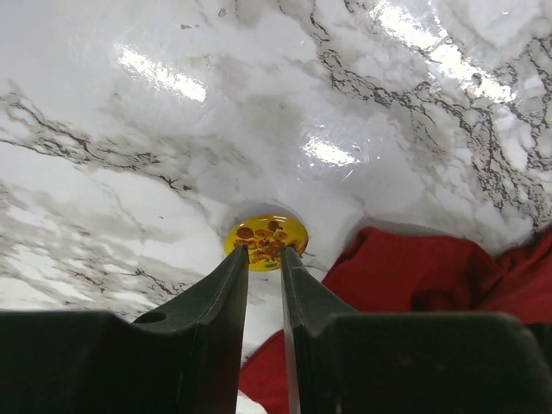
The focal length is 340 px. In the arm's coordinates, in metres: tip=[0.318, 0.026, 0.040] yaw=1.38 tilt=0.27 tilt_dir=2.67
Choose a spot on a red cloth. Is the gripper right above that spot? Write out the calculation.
Red cloth: pixel (390, 272)
Going straight down, the gripper lands at: (262, 223)
Offset right in the image ≈ 0.071 m
Offset up in the image ≈ -0.037 m
Image right, in the arm's axes = (cos(yaw), sin(yaw)) = (cos(1.38), sin(1.38)) = (0.190, 0.982)
Image up, in the arm's axes = (-sin(yaw), cos(yaw)) = (-0.982, 0.190)
Move = offset right * image right + offset up * image up = 0.071 * (0.190, 0.982) + (-0.037) * (-0.982, 0.190) = (0.050, 0.063) m
Goal = tip + move = (0.318, 0.026) + (0.050, 0.063) = (0.368, 0.089) m
Distance to move = sqrt(0.050^2 + 0.063^2) = 0.080 m
Lined up (within 0.02 m)? 0.080 >= 0.02, so no
